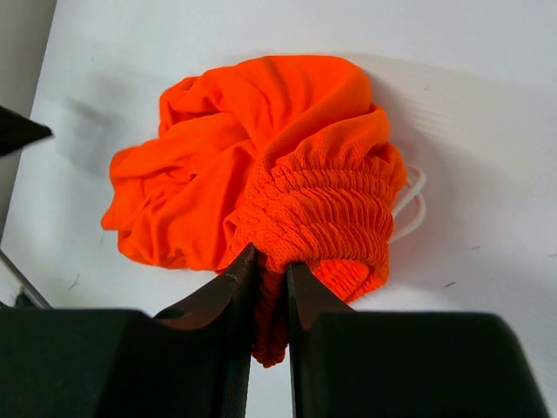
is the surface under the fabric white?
Yes, the fabric is lying on a white surface.

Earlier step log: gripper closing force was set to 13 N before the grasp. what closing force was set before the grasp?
The closing force was set to 13 N.

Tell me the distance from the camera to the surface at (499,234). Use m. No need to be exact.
Roughly 0.26 m

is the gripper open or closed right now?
Mostly closed, pinching fabric

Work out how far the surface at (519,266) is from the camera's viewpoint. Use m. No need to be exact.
Roughly 0.26 m

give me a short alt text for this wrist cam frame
Gripper pinching bright orange garment on white surface

